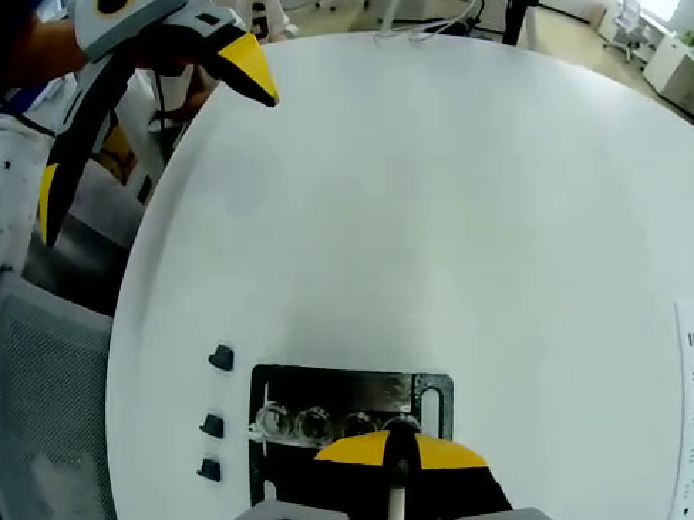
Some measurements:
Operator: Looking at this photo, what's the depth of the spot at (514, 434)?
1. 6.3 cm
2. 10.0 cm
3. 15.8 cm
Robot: 3
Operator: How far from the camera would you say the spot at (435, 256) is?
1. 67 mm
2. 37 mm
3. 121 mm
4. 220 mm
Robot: 4
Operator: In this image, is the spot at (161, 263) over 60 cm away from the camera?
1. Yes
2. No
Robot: 2
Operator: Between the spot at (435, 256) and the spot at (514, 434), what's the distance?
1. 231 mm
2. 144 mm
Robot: 2
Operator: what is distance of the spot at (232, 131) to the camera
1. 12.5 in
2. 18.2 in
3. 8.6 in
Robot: 1
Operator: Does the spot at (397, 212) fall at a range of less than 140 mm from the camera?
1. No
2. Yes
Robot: 1
